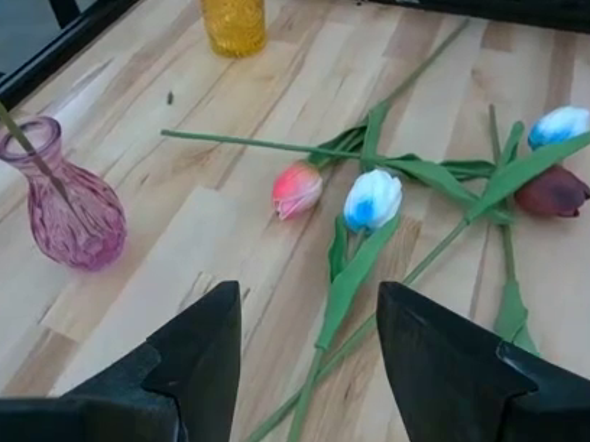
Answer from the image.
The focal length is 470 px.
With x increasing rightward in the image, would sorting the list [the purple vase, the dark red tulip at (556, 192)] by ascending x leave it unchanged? Yes
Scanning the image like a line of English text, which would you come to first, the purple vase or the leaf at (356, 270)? The purple vase
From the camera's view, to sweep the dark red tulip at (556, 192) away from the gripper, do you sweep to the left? No
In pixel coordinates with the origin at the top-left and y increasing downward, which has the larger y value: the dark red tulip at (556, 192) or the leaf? The leaf
